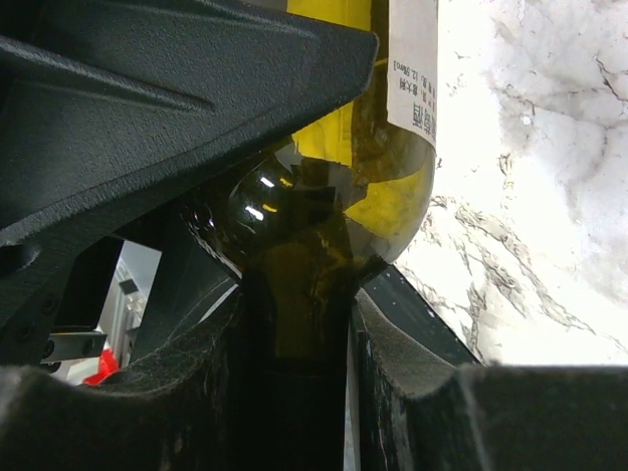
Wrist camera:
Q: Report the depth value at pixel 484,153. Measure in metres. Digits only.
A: 0.281
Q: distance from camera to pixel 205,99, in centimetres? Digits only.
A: 8.6
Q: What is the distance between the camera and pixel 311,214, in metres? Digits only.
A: 0.104
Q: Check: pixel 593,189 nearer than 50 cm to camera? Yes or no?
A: Yes.
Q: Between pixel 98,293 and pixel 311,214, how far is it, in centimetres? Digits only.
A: 10.8
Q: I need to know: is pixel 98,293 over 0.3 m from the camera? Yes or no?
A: No.
